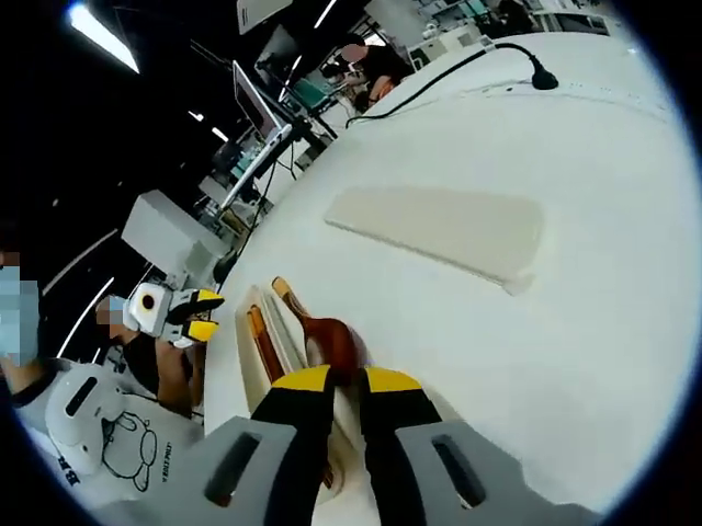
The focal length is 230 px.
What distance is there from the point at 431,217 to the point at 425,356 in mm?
98

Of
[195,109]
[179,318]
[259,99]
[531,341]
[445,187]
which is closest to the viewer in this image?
[531,341]

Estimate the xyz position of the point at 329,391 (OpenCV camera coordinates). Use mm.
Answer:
(-8, 56, 88)

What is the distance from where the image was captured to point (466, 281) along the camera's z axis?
0.113 m

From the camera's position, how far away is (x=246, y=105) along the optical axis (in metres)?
0.576

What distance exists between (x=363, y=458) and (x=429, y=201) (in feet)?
0.589

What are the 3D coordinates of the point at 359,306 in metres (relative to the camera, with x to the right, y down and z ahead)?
(0.007, 0.031, 0.160)

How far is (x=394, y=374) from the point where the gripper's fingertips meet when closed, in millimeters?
35

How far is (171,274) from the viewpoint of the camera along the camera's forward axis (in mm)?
3555

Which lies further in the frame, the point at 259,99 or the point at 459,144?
the point at 259,99

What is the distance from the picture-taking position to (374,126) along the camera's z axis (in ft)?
1.359

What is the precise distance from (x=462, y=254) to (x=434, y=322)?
0.140 feet

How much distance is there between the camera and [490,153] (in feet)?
0.489

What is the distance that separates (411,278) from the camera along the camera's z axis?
0.142 m

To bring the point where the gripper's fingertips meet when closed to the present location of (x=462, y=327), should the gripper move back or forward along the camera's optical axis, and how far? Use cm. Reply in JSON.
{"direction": "back", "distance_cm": 2.7}

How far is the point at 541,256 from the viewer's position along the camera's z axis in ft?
0.280

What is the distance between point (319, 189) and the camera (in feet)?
1.274

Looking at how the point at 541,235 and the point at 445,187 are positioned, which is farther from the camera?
the point at 445,187

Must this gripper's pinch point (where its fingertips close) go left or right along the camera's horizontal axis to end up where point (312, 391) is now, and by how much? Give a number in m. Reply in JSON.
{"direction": "left", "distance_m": 0.026}

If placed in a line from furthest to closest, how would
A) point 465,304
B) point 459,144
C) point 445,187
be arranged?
point 459,144, point 445,187, point 465,304

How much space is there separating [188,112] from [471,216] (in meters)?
4.980

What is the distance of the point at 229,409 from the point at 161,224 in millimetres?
4748

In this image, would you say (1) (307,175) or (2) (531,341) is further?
(1) (307,175)

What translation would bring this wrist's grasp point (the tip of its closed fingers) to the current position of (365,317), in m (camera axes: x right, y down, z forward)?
(0.000, -0.019, 0.022)

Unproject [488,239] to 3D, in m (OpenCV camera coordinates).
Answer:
(0.079, -0.013, 0.114)

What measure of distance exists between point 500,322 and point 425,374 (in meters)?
0.044

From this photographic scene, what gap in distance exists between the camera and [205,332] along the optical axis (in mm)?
248
